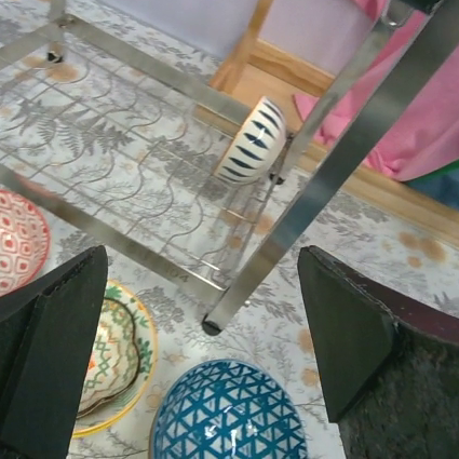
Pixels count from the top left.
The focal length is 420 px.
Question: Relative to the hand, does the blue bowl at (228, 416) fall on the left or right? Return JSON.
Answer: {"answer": "right"}

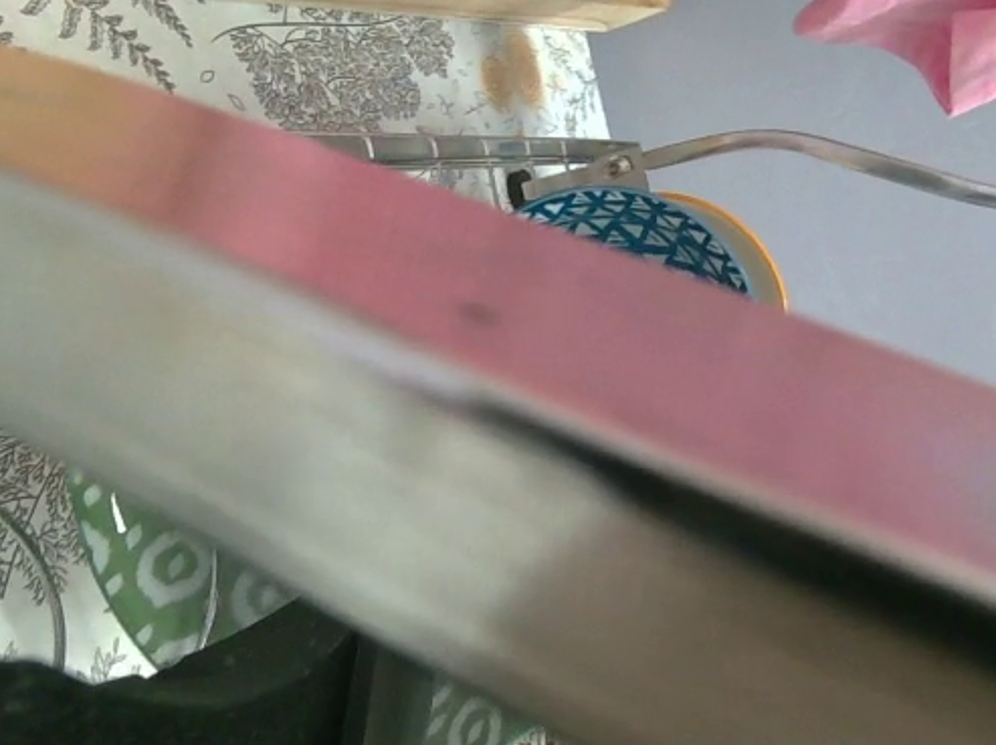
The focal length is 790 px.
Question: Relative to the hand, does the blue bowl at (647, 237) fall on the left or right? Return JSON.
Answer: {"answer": "right"}

